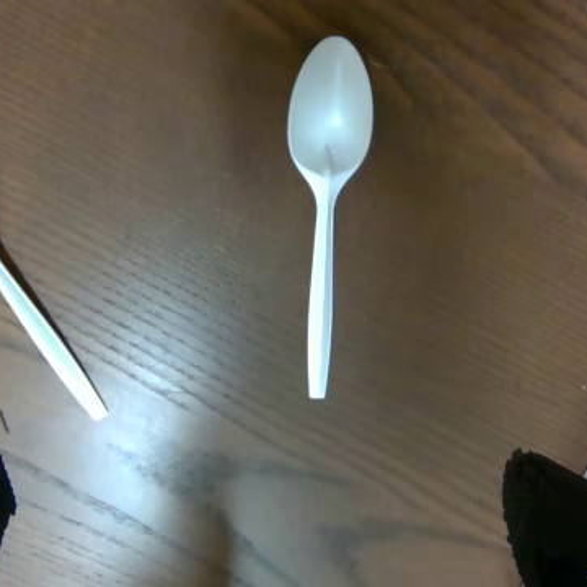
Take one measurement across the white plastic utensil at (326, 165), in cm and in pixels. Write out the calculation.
True size ~ 16.7 cm
Opposite edges: (309, 393), (337, 38)
Size in the image = sqrt((337 - 309)**2 + (393 - 38)**2) = 356 px
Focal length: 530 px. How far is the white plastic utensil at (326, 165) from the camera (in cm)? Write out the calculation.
Depth = focal length * true size / size in the image = 530 * 16.7 / 356 = 24.9 cm
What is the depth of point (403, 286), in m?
0.261
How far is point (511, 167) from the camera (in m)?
0.250
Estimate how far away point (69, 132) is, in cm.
24.5
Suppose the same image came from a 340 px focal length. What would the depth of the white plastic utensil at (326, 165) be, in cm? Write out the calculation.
Depth = focal length * true size / size in the image = 340 * 16.7 / 356 = 15.9 cm
